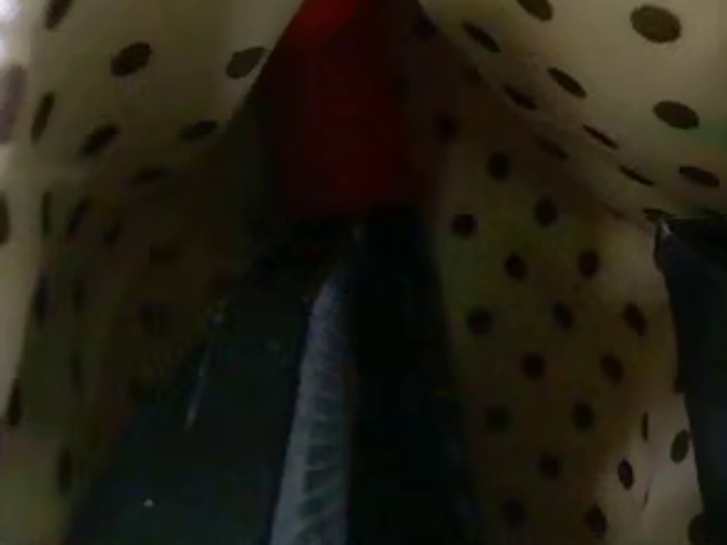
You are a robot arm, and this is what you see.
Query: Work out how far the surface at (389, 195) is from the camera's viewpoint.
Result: 10.5 centimeters.
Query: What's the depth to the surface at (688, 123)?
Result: 7.2 centimeters.
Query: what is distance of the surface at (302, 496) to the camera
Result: 6.5 centimeters.
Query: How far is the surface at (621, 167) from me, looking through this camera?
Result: 9.0 centimeters.
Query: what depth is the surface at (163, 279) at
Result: 9.1 centimeters.
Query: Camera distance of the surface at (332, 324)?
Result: 7.8 centimeters.
